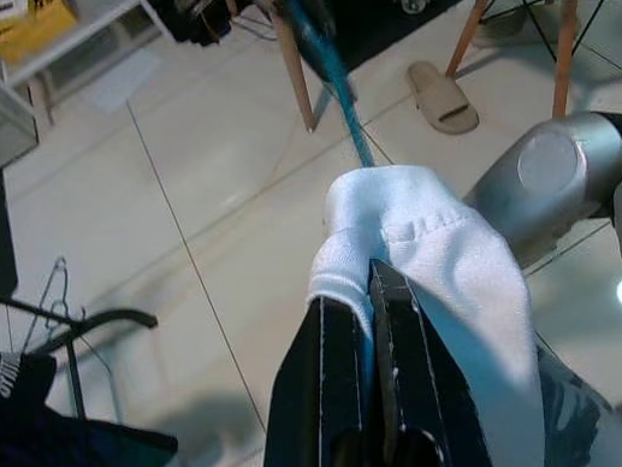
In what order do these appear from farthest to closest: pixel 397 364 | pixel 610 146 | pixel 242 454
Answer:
pixel 242 454 > pixel 610 146 > pixel 397 364

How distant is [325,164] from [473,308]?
109.6 cm

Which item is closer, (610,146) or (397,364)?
(397,364)

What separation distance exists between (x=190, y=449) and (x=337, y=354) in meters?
1.024

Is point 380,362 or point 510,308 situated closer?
point 380,362

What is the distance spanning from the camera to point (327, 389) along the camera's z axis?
0.231 feet

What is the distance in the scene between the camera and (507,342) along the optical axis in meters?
0.116

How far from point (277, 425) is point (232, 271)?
1.081 meters

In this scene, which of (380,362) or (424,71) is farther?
(424,71)

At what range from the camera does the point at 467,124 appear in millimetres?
1100

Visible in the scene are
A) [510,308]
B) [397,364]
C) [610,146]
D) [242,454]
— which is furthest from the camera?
[242,454]

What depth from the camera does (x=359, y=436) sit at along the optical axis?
0.219ft

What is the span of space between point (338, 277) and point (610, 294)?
94.6 cm

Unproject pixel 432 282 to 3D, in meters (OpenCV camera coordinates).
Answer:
(0.030, 0.012, 0.121)

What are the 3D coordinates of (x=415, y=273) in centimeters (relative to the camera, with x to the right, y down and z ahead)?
(2.6, 1.0, 12.1)

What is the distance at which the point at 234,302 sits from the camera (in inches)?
43.17

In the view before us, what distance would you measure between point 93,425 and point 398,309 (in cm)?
84.9

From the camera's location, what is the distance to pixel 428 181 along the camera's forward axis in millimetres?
139

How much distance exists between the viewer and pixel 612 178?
0.350 m

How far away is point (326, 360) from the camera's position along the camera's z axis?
75 millimetres

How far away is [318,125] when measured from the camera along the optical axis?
1.267 m

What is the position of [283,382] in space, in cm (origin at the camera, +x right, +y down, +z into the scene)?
(-0.4, 2.3, 7.7)

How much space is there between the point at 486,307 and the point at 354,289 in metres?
0.044
